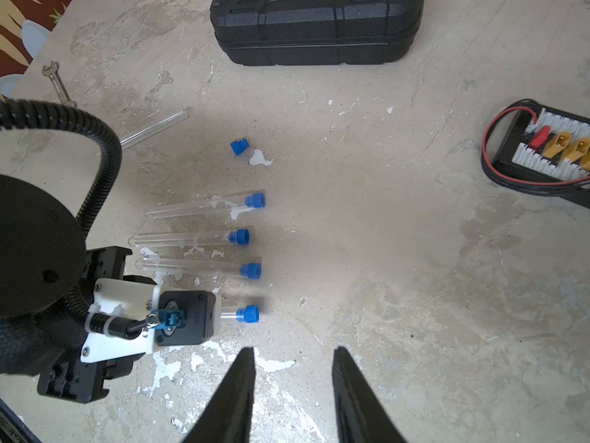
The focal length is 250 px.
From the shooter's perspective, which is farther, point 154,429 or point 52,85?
point 52,85

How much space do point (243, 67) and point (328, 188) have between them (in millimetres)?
221

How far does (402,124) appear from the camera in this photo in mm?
282

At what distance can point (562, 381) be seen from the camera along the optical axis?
0.197 metres

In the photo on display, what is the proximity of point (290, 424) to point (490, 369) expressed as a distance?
0.178 m

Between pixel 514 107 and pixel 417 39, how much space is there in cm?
14.6

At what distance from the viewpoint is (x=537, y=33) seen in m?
0.276

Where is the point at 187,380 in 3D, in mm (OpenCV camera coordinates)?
(-113, 156, 260)

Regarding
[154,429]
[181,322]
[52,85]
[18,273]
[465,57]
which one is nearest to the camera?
[18,273]

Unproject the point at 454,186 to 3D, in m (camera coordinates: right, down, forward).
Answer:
(0.160, -0.032, 0.252)

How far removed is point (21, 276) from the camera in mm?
103

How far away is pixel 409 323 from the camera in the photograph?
0.753 ft

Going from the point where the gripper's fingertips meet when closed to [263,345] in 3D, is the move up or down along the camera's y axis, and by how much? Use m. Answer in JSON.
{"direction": "down", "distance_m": 0.067}

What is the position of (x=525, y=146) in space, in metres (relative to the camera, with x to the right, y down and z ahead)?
(0.213, -0.065, 0.232)

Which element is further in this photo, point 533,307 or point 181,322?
point 533,307

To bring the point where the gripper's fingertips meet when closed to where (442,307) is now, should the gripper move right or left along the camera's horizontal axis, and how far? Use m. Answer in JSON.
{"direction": "right", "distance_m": 0.135}

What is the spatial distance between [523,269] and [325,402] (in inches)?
8.23

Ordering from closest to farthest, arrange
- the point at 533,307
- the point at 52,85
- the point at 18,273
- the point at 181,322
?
the point at 18,273 → the point at 181,322 → the point at 533,307 → the point at 52,85

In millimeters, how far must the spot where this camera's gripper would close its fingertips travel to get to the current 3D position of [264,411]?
186

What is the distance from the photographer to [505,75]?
10.67 inches

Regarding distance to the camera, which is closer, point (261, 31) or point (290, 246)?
point (290, 246)

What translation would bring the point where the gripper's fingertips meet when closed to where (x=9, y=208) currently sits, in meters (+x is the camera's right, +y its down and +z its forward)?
(-0.126, -0.056, 0.012)

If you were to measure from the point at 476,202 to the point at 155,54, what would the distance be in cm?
50.4

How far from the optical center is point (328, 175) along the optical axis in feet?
0.937

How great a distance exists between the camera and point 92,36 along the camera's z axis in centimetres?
46.3

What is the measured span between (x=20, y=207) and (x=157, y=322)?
0.089 m

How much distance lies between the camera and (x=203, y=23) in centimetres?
40.4
